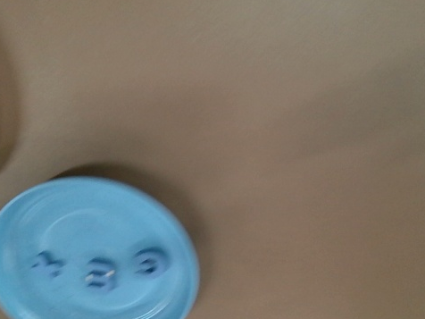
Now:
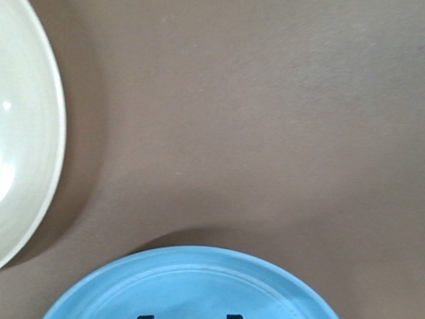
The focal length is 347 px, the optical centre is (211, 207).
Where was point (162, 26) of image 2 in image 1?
[47, 22]
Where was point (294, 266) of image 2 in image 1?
[157, 188]
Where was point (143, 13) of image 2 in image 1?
[31, 13]
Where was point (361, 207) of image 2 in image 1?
[198, 150]
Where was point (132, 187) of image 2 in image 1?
[43, 137]
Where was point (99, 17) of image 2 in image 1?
[0, 15]
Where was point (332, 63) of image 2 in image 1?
[170, 50]
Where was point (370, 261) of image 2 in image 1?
[207, 185]
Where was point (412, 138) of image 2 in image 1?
[230, 102]
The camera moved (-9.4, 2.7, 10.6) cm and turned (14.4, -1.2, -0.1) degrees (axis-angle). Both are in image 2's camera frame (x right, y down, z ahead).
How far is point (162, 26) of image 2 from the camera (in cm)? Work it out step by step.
Match in image 1: (47, 22)
Lens distortion: small
Corrected for the turn = (47, 22) rotated by (-14.4, 1.2, 0.1) degrees = (71, 124)
Disparity in y = 124 - 26 = 98 px
Pixels from centre = 124 - 207 = -83 px
Depth = (focal length × move down - pixels from centre × move ahead) / disparity = (347 × 2.7 - (-83) × 10.6) / 98 = (936.9 - (-879.8)) / 98 = 1816.7 / 98 = 18.5 cm
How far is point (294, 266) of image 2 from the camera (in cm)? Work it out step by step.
Match in image 1: (157, 188)
Lens distortion: small
Corrected for the turn = (157, 188) rotated by (-14.4, 1.2, 0.1) degrees = (164, 276)
Disparity in x = 164 - 294 = -130 px
Pixels from centre = 164 - 211 = -47 px
Depth = (focal length × move right - pixels from centre × move ahead) / disparity = (347 × (-9.4) - (-47) × 10.6) / (-130) = (-3261.8 - (-498.2)) / (-130) = -2763.6 / (-130) = 21.3 cm
